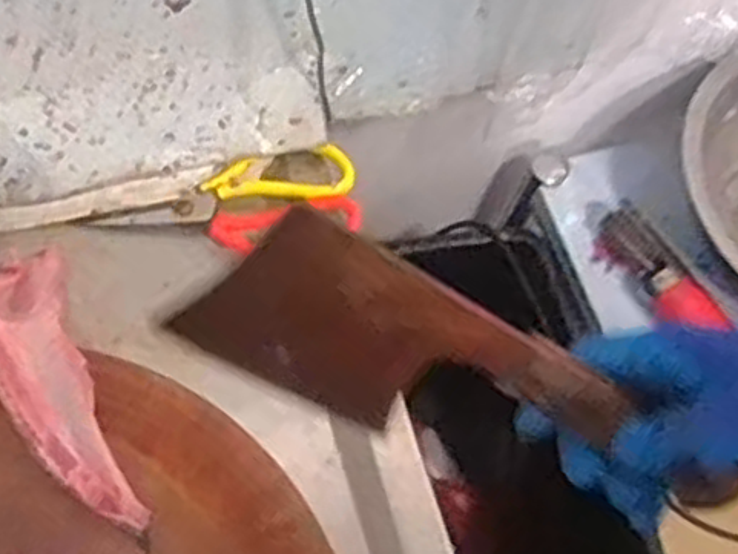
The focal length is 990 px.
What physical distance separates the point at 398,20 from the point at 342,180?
124mm

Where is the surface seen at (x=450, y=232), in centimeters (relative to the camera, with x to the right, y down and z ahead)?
(8.1, -4.7, 106.9)

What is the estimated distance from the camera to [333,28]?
738 millimetres

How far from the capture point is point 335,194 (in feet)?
2.471

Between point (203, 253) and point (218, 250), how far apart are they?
1.2 centimetres

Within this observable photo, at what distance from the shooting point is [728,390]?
0.491 m

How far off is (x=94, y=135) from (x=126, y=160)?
0.104 feet

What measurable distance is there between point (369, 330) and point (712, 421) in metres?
0.165

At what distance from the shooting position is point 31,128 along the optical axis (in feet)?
2.270

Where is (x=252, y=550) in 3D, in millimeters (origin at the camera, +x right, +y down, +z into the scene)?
(-69, 159, 574)

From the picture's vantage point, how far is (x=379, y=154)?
1.151 m

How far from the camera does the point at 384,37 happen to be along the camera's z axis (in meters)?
0.757

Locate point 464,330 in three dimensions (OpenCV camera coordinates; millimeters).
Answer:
(42, 25, 470)

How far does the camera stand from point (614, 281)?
40.53 inches

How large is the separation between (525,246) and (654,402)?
21.96 inches

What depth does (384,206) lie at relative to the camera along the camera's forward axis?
46.60 inches

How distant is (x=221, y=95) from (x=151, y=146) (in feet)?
0.214

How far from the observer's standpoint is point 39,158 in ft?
2.313
